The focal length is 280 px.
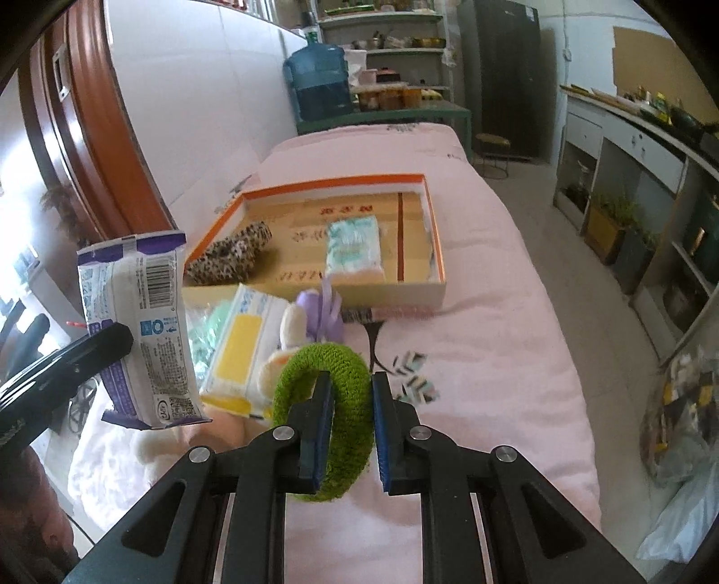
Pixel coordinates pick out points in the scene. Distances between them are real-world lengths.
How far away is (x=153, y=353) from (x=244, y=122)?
0.78 meters

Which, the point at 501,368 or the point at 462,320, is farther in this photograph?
the point at 462,320

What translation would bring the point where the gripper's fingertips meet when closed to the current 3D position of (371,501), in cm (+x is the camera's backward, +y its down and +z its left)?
(-1.4, 8.5, -0.9)

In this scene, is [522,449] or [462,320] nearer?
[522,449]

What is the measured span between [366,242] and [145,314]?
20.2 centimetres

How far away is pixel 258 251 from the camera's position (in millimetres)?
312

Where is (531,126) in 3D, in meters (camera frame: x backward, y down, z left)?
(-1.582, -1.496, -1.462)

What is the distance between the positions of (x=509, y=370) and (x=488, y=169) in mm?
2042

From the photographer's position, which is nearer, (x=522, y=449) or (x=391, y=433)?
(x=391, y=433)

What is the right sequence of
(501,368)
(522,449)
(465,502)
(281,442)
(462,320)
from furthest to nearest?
(462,320), (501,368), (522,449), (281,442), (465,502)

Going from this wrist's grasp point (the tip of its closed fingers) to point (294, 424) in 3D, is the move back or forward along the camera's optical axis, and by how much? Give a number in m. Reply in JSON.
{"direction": "back", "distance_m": 0.044}

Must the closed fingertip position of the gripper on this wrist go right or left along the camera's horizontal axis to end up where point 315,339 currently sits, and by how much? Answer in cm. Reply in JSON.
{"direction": "left", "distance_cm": 3.0}

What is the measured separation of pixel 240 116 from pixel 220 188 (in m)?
0.27

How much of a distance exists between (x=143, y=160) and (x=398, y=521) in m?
0.56

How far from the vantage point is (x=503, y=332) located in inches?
8.36

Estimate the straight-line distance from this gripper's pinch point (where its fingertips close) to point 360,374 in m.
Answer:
0.01

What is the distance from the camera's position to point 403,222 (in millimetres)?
326

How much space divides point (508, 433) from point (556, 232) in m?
1.44

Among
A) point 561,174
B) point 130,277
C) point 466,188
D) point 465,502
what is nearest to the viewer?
point 465,502

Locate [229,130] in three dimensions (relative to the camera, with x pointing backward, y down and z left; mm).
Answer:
(-555, -457, 326)

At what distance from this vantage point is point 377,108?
103.9 centimetres

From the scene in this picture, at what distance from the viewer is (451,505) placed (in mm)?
49

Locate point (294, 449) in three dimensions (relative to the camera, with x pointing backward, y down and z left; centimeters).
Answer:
(-7.4, 4.3, 1.8)

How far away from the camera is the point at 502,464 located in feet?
0.20

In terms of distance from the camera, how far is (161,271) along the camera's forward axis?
12.5 cm

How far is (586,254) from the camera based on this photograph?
0.99 meters

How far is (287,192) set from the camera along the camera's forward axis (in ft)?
1.33
